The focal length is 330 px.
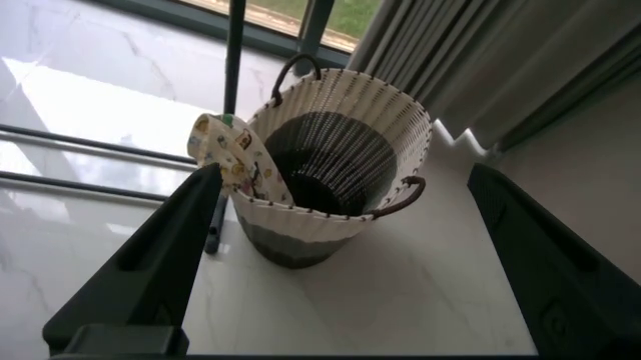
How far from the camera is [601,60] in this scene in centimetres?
109.0

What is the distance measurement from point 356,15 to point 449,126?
58.2 centimetres

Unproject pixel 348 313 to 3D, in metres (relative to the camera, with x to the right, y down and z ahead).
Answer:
(0.077, 0.384, 0.929)

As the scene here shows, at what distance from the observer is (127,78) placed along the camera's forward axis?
1.081 meters

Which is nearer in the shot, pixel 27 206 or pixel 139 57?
pixel 27 206

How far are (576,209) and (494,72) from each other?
0.532 m

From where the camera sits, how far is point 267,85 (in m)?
1.247

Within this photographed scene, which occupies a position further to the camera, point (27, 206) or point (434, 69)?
point (434, 69)

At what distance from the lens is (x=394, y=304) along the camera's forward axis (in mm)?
979

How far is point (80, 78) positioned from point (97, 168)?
348 millimetres

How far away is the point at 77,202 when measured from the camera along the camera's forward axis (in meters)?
0.851

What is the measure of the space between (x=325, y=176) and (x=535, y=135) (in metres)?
0.858

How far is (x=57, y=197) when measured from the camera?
841 mm

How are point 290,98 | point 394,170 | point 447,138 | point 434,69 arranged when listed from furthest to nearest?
point 447,138 > point 434,69 > point 394,170 > point 290,98

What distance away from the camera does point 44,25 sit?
108.2 cm

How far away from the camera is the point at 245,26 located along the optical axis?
1288 mm

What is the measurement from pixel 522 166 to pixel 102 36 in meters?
1.616

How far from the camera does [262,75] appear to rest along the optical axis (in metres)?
1.263

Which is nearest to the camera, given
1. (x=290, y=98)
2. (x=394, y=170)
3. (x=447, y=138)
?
(x=290, y=98)

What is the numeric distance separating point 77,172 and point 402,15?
41.18 inches

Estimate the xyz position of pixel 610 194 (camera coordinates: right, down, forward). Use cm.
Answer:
(86.3, 4.4, 96.0)

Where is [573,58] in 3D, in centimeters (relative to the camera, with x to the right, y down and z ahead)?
(85.3, -41.3, 108.9)
